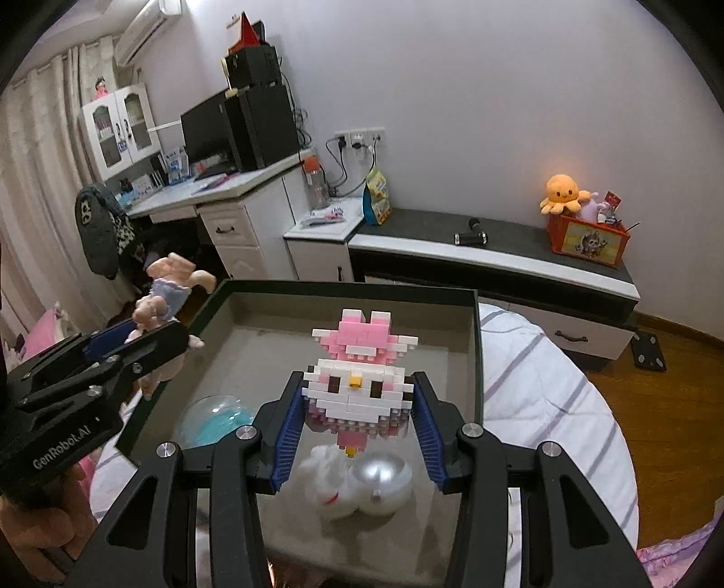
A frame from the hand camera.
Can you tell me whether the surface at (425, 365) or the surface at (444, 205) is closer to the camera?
surface at (425, 365)
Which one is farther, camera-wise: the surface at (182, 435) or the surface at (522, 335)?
surface at (522, 335)
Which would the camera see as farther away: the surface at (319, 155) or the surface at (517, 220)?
surface at (319, 155)
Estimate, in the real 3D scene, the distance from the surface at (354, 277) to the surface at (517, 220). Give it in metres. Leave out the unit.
0.772
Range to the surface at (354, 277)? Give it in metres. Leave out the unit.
1.179
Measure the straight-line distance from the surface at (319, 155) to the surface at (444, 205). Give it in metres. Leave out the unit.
0.647
